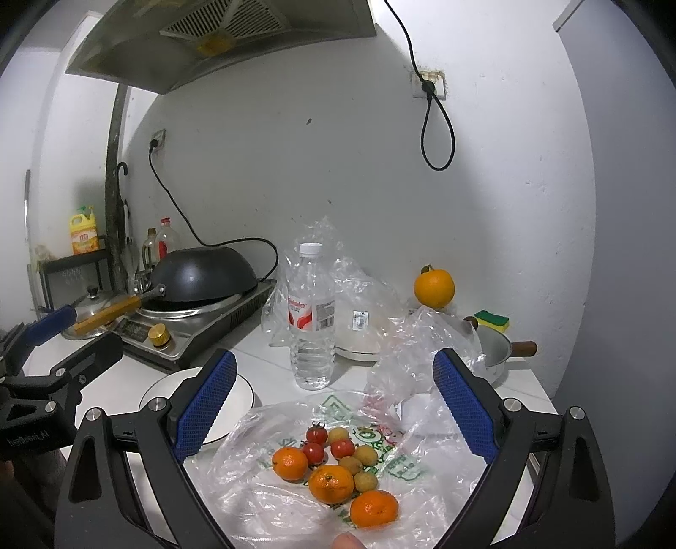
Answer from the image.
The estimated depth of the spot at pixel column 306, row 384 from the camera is 38.8 centimeters.
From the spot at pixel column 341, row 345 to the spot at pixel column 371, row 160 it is 46.1 centimeters.
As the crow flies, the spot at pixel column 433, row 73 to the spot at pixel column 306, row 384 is 79.4 centimeters.
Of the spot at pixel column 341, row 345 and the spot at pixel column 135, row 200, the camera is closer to the spot at pixel column 341, row 345.
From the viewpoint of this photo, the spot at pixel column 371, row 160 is 62.0 centimeters away.
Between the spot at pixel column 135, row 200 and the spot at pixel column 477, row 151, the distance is 129.8 centimeters.
